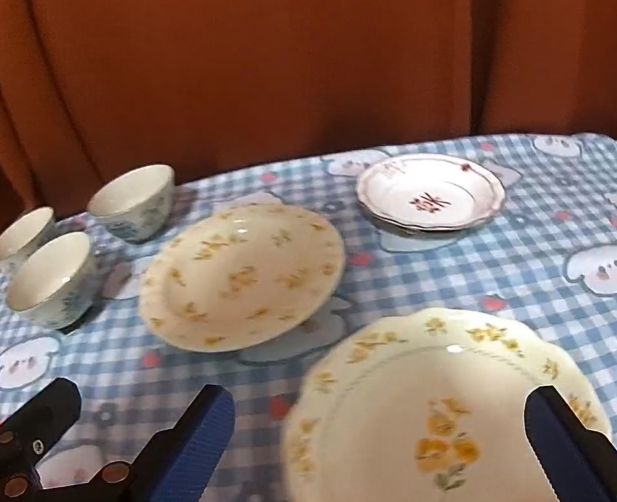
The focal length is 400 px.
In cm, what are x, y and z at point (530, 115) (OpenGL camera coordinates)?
(36.5, 23.9, -56.6)

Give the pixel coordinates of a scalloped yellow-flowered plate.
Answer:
(439, 452)

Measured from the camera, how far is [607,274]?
329 mm

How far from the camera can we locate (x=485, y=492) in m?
0.199

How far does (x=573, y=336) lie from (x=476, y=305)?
0.310ft

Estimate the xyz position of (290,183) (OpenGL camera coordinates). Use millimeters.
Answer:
(-26, 95, -558)

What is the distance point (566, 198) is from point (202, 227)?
1.530 ft

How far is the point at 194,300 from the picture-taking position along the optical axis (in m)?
0.381

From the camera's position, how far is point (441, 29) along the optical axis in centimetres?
46.8

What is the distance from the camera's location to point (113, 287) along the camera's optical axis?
44.0cm

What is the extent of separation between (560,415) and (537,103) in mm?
639

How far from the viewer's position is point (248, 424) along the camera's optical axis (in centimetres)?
27.8

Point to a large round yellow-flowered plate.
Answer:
(242, 274)

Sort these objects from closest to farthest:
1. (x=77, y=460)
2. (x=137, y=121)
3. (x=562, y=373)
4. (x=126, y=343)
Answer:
1. (x=562, y=373)
2. (x=77, y=460)
3. (x=126, y=343)
4. (x=137, y=121)

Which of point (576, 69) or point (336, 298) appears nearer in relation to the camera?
point (336, 298)

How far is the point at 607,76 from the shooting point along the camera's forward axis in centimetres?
50.7

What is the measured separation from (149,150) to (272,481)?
510 millimetres

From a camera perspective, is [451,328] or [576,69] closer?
[451,328]

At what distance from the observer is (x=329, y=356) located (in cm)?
27.4
